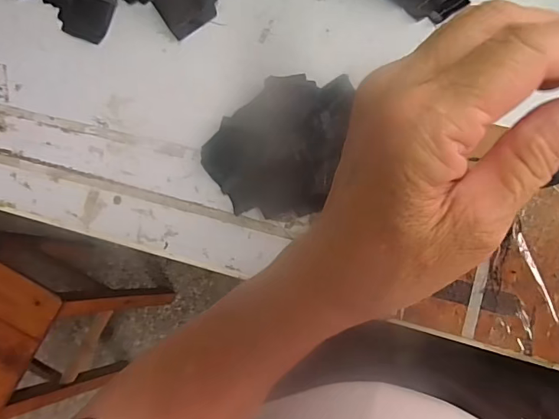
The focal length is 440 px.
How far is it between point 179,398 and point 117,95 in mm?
318

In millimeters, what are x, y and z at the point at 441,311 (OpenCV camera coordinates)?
(132, 82, 336)

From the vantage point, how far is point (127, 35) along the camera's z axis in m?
0.454

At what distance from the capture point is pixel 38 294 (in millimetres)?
797

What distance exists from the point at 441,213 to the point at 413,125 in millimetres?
31

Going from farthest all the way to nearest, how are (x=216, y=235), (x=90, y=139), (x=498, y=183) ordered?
(x=90, y=139) > (x=216, y=235) > (x=498, y=183)

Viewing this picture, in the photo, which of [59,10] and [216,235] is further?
[59,10]

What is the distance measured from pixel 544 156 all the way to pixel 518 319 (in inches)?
10.05

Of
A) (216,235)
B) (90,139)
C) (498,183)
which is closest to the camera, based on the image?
(498,183)

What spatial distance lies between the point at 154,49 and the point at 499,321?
1.296ft

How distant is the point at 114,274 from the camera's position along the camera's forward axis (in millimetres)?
1298

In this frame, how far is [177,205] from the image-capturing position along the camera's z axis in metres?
0.418

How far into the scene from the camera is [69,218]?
439 mm

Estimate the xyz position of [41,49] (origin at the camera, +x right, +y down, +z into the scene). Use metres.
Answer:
(-0.225, -0.156, 0.474)

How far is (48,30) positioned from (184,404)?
411mm

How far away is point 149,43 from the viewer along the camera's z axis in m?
0.447

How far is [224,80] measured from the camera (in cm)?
41.9

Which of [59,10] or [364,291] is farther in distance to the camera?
[59,10]

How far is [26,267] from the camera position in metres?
1.216

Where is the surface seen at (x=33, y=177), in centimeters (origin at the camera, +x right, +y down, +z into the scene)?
(-22.4, -3.0, 45.7)

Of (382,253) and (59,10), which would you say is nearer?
(382,253)

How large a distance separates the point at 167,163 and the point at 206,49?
0.113m

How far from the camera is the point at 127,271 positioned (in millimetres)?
1303
